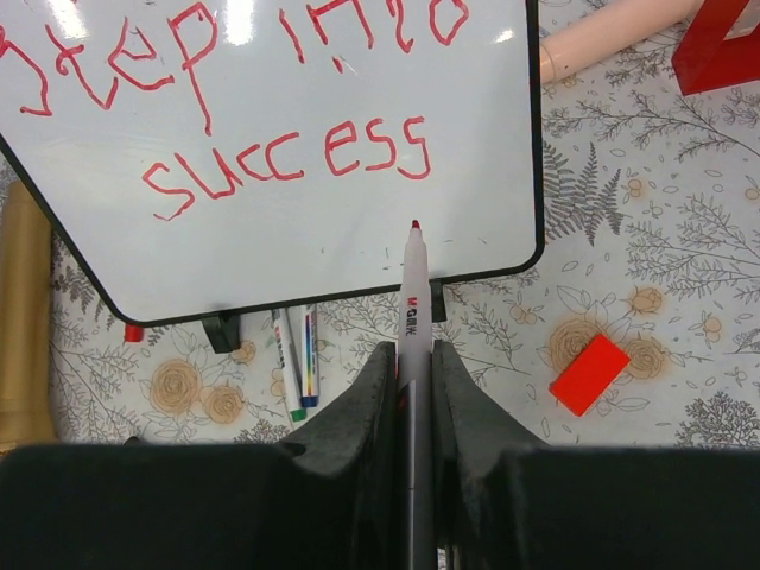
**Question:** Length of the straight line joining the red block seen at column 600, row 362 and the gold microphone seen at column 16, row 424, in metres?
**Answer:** 0.393 m

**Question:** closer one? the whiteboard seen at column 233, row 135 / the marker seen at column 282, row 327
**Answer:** the whiteboard

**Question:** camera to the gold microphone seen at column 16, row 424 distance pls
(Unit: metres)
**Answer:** 0.345 m

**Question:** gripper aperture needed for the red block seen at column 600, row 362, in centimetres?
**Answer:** 2.5 cm

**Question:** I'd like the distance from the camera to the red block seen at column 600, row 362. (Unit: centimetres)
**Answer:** 33.0 cm

